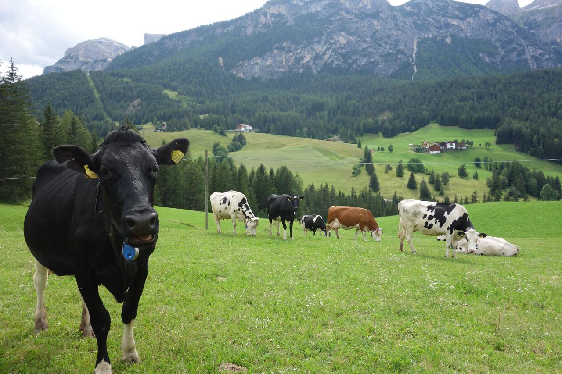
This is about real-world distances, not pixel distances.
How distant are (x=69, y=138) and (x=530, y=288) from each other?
67.8 metres

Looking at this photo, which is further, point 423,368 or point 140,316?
point 140,316

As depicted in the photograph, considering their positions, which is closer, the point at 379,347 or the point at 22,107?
the point at 379,347

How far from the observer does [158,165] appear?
14.5 ft

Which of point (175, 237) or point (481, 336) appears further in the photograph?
point (175, 237)

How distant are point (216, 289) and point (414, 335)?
211 inches

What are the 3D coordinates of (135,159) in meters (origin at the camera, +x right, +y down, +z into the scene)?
(-1.84, -0.34, 4.11)

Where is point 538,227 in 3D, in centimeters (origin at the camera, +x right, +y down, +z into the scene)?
(3125, 491, 3944)

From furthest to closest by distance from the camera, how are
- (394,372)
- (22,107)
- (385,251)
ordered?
(22,107) → (385,251) → (394,372)

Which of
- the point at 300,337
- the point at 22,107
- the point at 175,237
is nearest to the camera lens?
the point at 300,337

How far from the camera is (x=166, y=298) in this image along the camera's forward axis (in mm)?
8477

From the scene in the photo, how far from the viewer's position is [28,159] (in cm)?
4509

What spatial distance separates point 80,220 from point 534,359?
306 inches

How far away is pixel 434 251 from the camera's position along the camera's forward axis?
2003 centimetres

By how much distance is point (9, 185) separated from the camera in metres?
42.3

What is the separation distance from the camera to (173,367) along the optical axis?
200 inches

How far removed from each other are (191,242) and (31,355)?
14.5 m

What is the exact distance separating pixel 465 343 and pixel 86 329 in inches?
286

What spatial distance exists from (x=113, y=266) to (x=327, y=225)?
26.1 meters

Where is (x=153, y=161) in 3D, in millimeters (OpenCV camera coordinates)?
(-1659, -337, 4219)

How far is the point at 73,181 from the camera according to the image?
18.2 ft

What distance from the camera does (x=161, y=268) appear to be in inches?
469

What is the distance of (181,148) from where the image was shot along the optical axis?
16.7 ft
